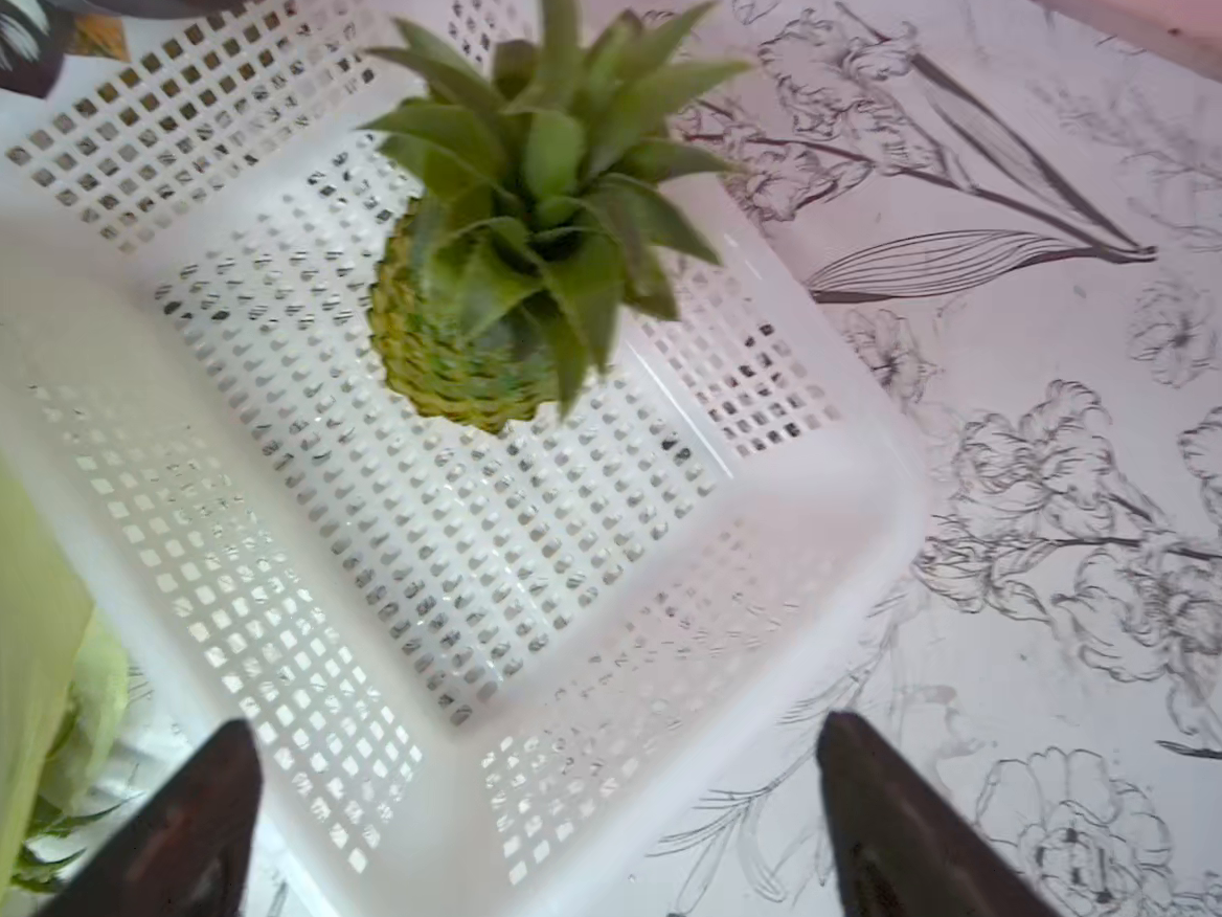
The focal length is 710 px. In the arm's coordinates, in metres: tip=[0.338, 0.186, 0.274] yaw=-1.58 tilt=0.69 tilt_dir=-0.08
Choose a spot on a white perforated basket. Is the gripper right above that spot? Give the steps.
White perforated basket: pixel (424, 617)
Going straight down, the gripper lands at: (512, 595)
Error right in the image ~ -0.043 m
Error up in the image ~ -0.008 m
Image right, in the arm's axes = (cos(yaw), sin(yaw)) = (cos(-1.58), sin(-1.58)) = (-0.009, -1.000)
Image up, in the arm's axes = (-sin(yaw), cos(yaw)) = (1.000, -0.009)
Move = error right * image right + error up * image up = -0.043 * (-0.009, -1.000) + (-0.008) * (1.000, -0.009) = (-0.008, 0.043) m
Target = tip + move = (0.338, 0.186) + (-0.008, 0.043) = (0.330, 0.229) m
Length of the move = sqrt((-0.008)**2 + 0.043**2) = 0.044 m
Lined up (within 0.02 m)? 0.044 >= 0.02, so no
